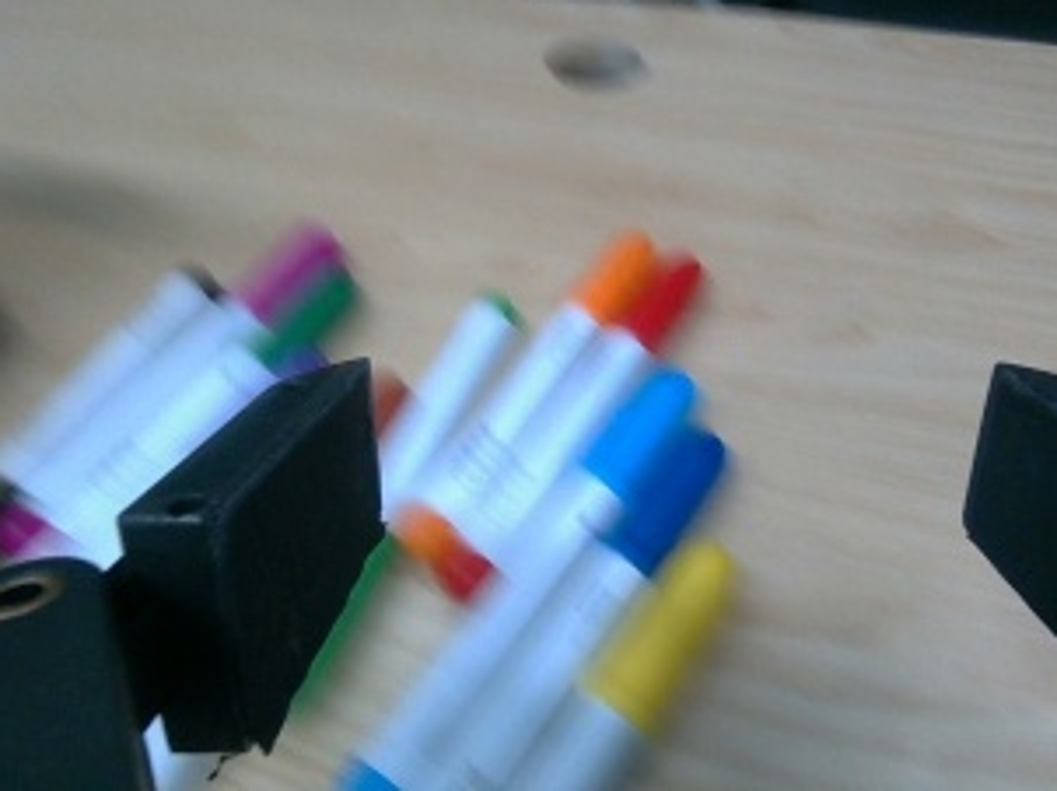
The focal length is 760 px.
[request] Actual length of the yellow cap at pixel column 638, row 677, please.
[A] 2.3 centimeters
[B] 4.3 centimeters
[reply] B
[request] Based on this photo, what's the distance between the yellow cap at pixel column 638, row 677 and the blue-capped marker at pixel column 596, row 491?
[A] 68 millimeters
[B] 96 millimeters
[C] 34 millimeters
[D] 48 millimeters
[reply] D
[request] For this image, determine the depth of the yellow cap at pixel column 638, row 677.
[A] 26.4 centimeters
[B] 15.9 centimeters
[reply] B
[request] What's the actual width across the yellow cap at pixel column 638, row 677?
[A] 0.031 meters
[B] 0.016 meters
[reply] B
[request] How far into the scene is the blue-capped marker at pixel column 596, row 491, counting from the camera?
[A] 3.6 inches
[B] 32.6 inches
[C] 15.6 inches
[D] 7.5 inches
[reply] D
